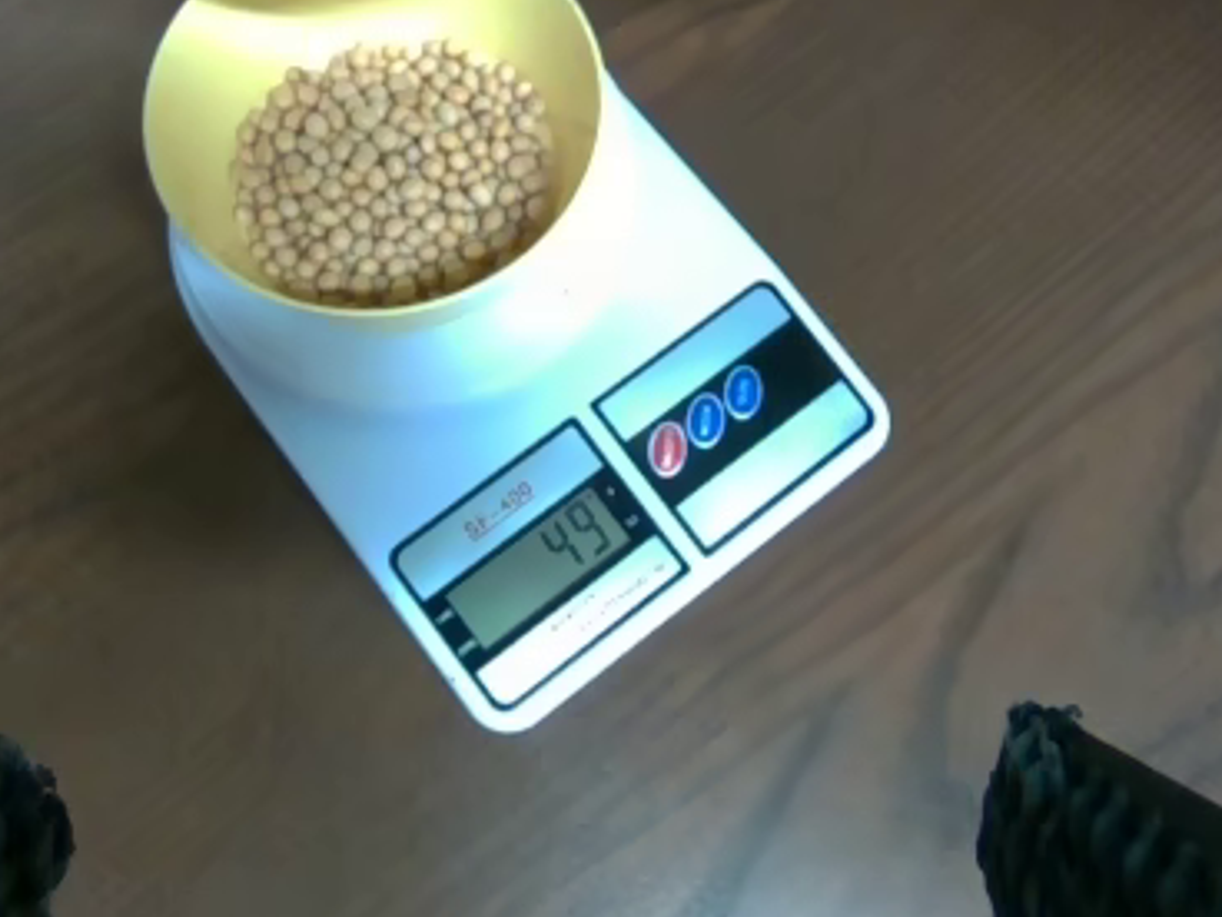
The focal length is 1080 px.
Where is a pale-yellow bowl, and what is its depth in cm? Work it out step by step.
Location: (489, 1)
Edge pixels: (156, 184), (605, 93)
Apparent size = sqrt((605 - 156)^2 + (184 - 93)^2) = 458 px
Real size ≈ 11.8 cm
Depth = focal length * real size / apparent size = 1080 * 11.8 / 458 = 27.8 cm
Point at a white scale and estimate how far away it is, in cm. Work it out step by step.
Location: (549, 493)
Edge pixels: (322, 502), (718, 205)
Apparent size = sqrt((718 - 322)^2 + (502 - 205)^2) = 495 px
Real size ≈ 15.1 cm
Depth = focal length * real size / apparent size = 1080 * 15.1 / 495 = 32.9 cm
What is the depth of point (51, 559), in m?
0.327
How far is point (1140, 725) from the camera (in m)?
0.309
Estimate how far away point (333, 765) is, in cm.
30.8
